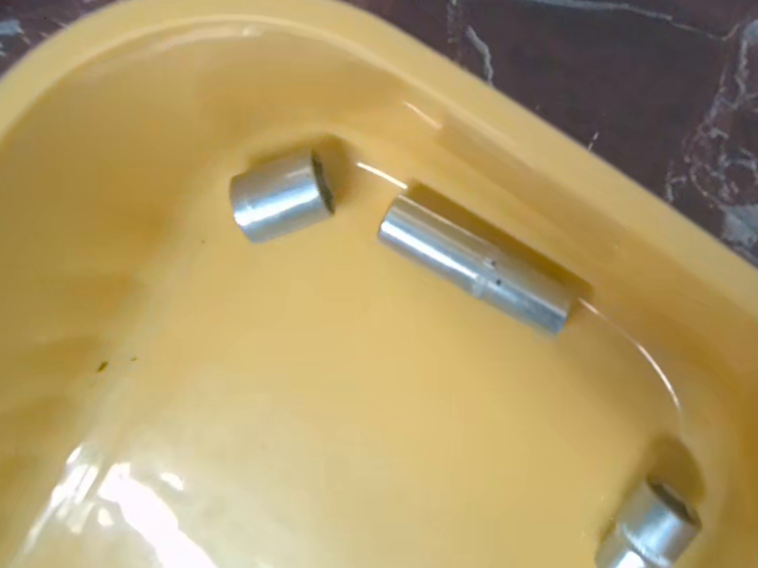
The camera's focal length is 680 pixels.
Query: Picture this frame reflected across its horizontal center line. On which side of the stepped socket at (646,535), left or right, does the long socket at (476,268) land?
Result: Left.
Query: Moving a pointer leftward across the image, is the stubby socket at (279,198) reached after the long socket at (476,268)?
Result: Yes.
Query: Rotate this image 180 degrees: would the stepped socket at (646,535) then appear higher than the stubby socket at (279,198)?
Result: Yes.
